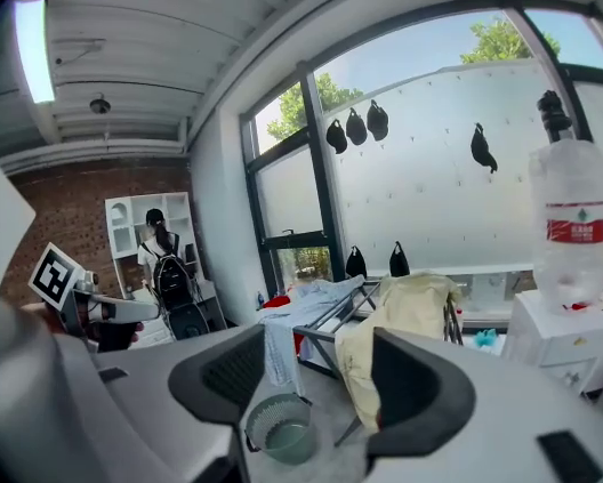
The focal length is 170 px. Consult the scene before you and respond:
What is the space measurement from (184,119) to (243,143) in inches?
42.65

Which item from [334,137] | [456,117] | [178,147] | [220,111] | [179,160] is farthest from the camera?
[179,160]

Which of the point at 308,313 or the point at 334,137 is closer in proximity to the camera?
the point at 308,313

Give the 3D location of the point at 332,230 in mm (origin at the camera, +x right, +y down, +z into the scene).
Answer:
(222, -82, 1206)

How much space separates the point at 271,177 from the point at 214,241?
106.9cm

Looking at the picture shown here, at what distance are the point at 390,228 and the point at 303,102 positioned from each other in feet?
4.127

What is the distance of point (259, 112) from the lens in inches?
62.86

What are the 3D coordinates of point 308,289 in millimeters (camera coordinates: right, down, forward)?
(41, 281, 983)

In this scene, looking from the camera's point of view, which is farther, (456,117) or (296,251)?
(296,251)

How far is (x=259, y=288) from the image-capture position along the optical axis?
1798 millimetres

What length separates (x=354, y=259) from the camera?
120.3 centimetres

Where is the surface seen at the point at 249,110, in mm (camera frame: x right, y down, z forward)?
(-605, -1461, 1644)

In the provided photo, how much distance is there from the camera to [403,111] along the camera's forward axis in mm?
803

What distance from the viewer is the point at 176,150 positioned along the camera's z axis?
74.76 inches

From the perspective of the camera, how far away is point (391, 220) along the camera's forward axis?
1.017 m

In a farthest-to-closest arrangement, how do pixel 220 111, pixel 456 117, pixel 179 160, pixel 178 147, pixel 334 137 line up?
1. pixel 179 160
2. pixel 178 147
3. pixel 220 111
4. pixel 334 137
5. pixel 456 117

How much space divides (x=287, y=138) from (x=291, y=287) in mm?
1424

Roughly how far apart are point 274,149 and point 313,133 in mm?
460

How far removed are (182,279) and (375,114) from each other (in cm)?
181.4

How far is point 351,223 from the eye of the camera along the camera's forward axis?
1211mm

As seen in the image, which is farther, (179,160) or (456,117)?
(179,160)

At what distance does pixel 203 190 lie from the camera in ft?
6.594

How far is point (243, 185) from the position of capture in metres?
1.748
